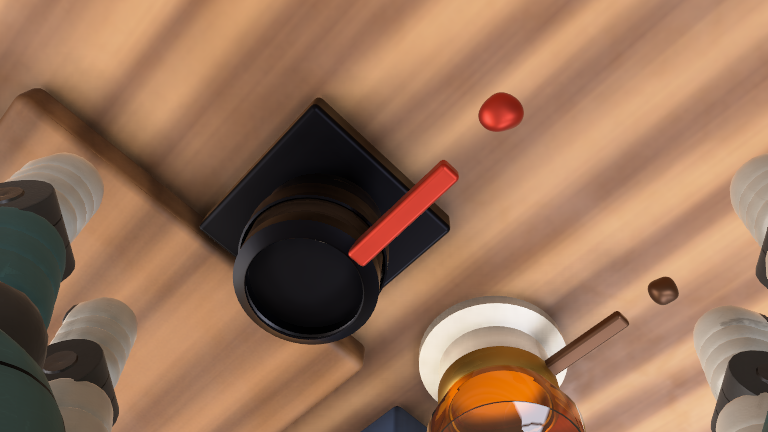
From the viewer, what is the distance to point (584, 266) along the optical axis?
35.1cm

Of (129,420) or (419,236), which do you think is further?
(129,420)

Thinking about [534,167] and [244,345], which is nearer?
[534,167]

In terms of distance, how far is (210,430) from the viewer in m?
0.393

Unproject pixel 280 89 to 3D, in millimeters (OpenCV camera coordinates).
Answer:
(-54, -66, 314)

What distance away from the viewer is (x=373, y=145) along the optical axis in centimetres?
32.5

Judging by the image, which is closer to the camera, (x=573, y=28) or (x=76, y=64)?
(x=573, y=28)

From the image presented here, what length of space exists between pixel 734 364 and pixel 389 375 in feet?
0.962

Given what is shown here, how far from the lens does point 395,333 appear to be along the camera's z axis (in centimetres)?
37.9

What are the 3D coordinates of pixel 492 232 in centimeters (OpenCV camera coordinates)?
(6.2, 0.9, 34.4)

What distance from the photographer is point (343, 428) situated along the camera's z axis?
41.6 cm

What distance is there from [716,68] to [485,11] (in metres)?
0.119

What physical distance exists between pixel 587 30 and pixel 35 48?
0.918 ft

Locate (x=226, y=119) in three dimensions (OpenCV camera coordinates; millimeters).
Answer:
(-84, -52, 323)

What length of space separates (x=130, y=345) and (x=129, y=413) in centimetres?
28.8

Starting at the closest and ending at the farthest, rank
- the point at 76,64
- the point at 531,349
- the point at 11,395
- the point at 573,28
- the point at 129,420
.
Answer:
the point at 11,395, the point at 573,28, the point at 76,64, the point at 531,349, the point at 129,420

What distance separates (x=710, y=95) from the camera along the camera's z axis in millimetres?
304

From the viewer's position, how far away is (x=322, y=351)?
0.360m

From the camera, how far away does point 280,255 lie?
279 millimetres

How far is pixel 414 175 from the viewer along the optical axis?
331 millimetres

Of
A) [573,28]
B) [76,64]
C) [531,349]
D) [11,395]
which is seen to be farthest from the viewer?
[531,349]

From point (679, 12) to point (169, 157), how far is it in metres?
0.272

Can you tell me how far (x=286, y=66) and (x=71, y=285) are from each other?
180 millimetres
